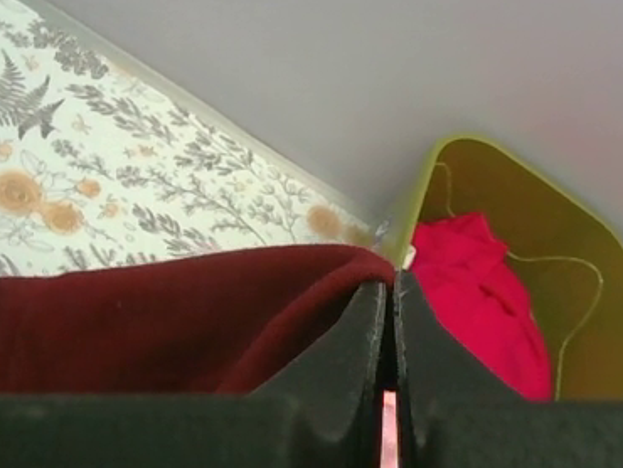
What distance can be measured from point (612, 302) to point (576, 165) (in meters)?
0.15

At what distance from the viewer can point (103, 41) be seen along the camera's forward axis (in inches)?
27.24

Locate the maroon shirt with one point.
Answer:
(93, 319)

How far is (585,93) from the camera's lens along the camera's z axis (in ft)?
1.88

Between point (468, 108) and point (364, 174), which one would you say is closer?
point (468, 108)

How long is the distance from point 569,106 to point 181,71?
39.7 cm

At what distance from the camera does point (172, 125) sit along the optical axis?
682 millimetres

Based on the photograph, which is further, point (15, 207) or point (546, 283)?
point (546, 283)

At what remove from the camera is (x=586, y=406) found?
0.03 m

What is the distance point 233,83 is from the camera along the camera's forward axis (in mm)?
695

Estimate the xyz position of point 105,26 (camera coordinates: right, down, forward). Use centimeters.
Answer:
(-20.9, -21.3, 69.4)

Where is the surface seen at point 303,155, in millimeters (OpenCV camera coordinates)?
(-7, -87, 734)

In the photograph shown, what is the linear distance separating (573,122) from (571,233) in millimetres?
138

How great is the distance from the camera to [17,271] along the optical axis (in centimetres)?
54.7

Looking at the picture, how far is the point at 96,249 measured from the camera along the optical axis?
58.4 centimetres

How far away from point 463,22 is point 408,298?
19.59 inches

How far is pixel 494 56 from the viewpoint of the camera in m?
0.58

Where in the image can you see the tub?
[607, 293]

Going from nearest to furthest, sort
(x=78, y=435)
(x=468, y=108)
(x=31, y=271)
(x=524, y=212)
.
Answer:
(x=78, y=435)
(x=31, y=271)
(x=468, y=108)
(x=524, y=212)
